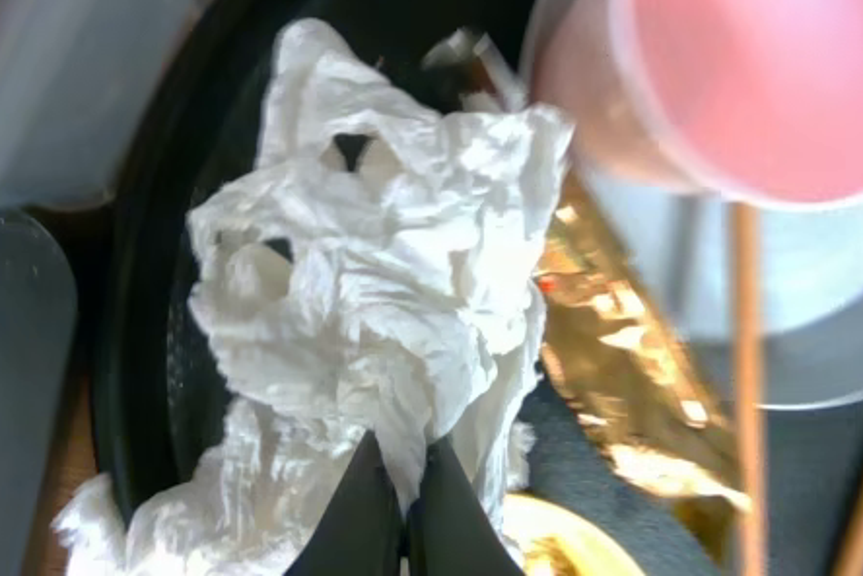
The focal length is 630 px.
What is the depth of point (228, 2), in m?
0.175
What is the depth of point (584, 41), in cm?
14.9
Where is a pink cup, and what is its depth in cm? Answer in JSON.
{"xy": [753, 63], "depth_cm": 13.9}
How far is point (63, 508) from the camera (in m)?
0.178
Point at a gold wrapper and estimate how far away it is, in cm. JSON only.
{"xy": [619, 368], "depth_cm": 18.2}
